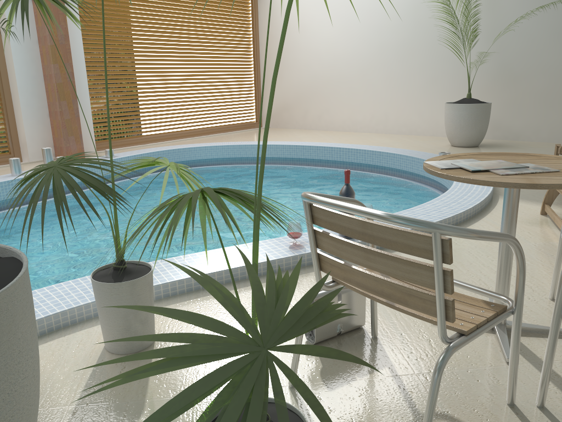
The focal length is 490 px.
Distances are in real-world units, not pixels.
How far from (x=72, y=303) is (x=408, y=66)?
775 cm

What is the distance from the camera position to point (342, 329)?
2.08 m

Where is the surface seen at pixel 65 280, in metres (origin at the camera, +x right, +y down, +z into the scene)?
(-1.52, 0.49, 3.43)

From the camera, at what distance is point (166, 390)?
1.76 meters

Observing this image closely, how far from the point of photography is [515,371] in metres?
1.59

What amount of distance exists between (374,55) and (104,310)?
8.16 meters

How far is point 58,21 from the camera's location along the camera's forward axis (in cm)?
664

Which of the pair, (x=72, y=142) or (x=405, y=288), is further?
(x=72, y=142)

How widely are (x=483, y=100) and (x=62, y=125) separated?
21.5 feet

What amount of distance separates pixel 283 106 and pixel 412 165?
4.98 metres

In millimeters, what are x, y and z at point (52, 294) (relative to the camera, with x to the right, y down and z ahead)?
(-1124, 412, 2398)

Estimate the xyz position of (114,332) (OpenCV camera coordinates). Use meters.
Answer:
(-0.67, 0.49, 1.97)

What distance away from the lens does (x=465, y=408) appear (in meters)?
1.63

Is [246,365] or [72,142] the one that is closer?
[246,365]

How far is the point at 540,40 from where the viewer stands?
24.0 ft

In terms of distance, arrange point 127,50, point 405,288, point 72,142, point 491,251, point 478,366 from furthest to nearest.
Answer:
point 127,50, point 72,142, point 491,251, point 478,366, point 405,288

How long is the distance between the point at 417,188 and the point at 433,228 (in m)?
4.85

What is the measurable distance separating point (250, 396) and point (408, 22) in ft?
29.2

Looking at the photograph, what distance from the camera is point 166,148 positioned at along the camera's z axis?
295 inches

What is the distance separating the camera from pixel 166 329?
2196 mm

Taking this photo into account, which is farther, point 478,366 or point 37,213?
point 37,213

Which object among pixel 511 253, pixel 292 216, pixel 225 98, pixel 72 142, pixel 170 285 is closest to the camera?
pixel 511 253

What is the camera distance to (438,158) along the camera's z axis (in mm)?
2139
